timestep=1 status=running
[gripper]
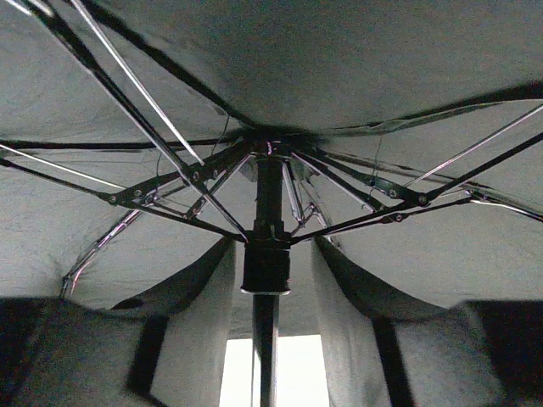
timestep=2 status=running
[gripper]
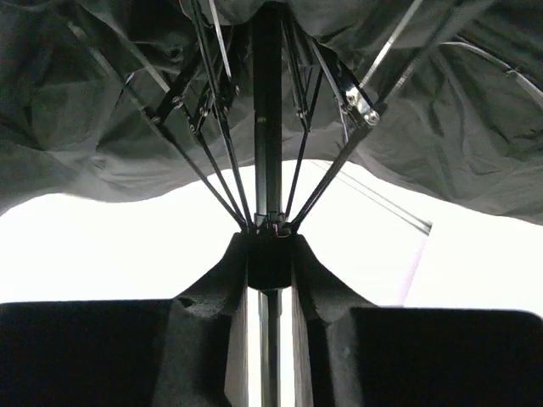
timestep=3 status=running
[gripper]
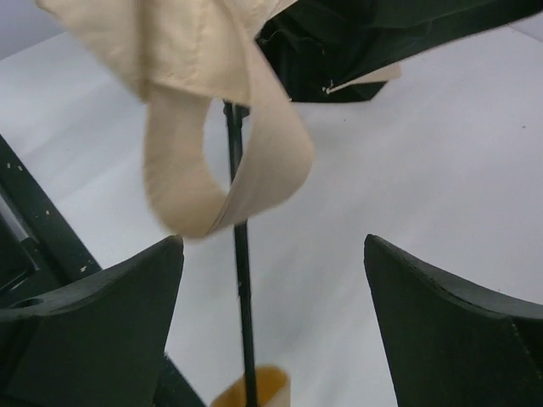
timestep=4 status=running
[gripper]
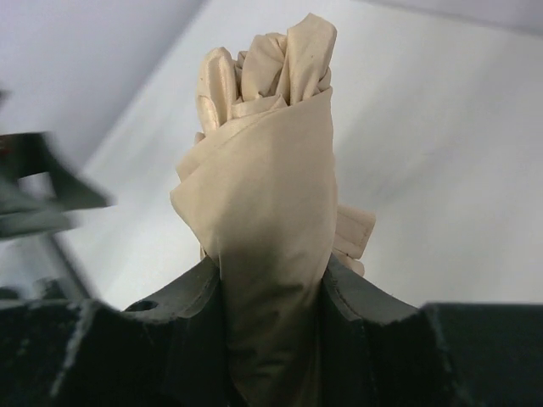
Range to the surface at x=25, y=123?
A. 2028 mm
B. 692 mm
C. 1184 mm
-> B.
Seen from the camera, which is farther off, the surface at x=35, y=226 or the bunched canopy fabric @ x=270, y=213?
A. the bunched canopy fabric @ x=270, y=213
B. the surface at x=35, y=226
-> B.
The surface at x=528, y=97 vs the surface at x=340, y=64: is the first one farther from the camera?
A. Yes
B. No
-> B.
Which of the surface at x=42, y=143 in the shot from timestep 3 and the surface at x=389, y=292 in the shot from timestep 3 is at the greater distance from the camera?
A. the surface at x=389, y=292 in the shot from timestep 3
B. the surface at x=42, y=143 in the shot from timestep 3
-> B.
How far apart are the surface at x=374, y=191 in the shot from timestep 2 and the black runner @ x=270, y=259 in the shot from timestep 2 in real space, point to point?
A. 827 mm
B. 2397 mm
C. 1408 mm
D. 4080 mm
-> A.
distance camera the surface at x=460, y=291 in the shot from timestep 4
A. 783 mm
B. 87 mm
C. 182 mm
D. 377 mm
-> D.
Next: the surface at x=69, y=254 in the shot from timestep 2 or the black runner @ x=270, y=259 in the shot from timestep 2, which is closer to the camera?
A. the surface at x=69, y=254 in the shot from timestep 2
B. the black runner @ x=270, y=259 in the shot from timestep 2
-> B.
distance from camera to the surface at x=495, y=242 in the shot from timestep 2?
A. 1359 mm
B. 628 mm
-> B.
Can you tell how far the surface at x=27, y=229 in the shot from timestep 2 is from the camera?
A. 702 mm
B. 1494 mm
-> A.
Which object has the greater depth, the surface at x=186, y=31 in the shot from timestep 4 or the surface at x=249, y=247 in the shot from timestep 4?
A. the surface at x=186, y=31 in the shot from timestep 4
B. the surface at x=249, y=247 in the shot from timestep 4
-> A.
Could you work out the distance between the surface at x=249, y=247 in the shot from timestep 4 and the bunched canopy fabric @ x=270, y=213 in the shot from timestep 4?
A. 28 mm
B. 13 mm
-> B.
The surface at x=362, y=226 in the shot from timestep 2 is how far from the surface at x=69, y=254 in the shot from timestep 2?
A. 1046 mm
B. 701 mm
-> B.
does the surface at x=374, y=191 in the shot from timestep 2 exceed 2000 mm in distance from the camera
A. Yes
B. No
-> B.
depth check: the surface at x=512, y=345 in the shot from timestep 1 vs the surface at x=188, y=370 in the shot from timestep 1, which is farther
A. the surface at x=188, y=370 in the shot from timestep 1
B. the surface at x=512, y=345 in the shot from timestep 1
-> A.
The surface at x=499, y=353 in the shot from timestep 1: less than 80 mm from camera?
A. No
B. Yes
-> B.
